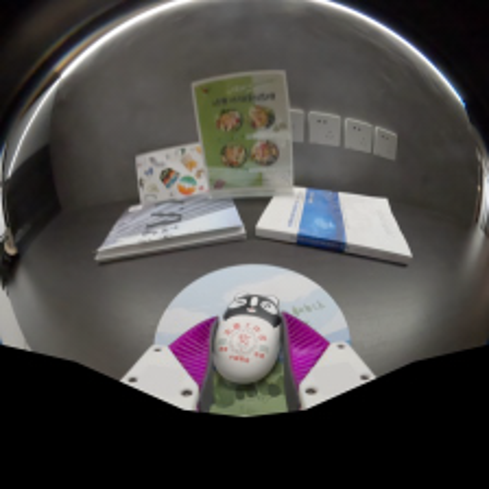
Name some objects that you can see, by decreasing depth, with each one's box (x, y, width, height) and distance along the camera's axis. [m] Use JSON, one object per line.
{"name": "white patterned card", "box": [135, 144, 72, 59], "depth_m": 0.481}
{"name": "white wall socket", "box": [308, 111, 33, 35], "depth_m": 0.398}
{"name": "white wall socket", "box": [290, 109, 16, 33], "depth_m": 0.397}
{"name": "white wall socket", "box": [345, 118, 28, 35], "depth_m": 0.385}
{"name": "white wall socket", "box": [373, 127, 24, 35], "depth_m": 0.380}
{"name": "grey book", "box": [96, 196, 151, 66], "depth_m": 0.367}
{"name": "white book with blue band", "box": [255, 188, 158, 76], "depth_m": 0.333}
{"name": "round mouse pad", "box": [155, 264, 194, 151], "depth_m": 0.234}

